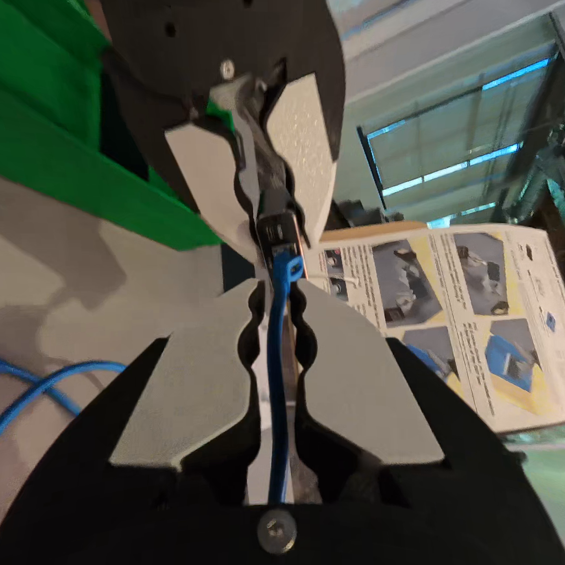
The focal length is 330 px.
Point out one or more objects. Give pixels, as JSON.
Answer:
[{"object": "blue cord", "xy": [278, 377]}]

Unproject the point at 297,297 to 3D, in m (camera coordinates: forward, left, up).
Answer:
(0.117, -0.005, -0.006)

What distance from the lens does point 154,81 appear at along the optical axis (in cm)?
13.3

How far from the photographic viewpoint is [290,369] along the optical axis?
0.771 metres

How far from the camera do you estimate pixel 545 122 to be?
14.044 feet

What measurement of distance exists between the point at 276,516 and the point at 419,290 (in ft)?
1.488

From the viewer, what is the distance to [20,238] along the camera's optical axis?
0.286 meters

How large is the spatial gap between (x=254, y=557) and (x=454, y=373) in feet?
1.479

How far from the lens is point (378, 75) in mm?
3061

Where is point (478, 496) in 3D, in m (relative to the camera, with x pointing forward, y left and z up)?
(0.056, -0.035, -0.038)

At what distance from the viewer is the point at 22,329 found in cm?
26.8

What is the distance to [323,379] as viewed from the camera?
0.265 ft

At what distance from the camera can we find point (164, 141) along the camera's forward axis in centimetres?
15.0
